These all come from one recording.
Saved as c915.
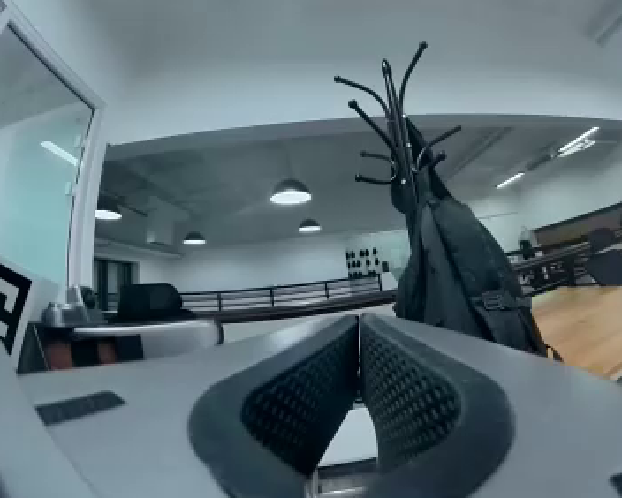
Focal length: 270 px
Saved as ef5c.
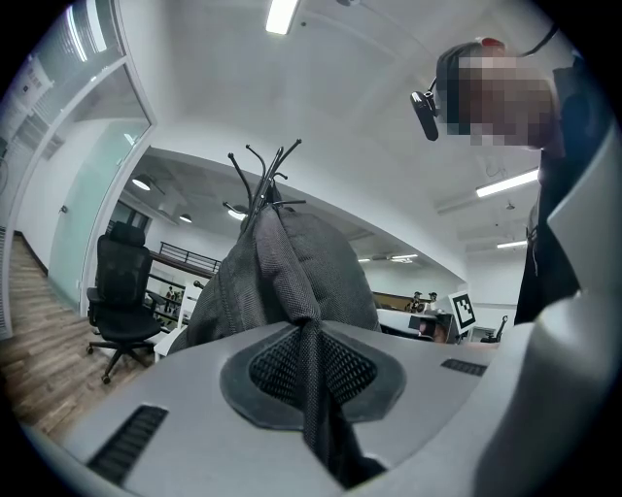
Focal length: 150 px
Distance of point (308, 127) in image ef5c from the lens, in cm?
~177.2 cm
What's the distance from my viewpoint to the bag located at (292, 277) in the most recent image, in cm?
~11.4 cm
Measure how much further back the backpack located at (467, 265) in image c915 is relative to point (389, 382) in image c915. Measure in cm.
~33.6 cm
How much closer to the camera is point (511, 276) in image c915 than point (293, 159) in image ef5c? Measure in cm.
122.3 cm
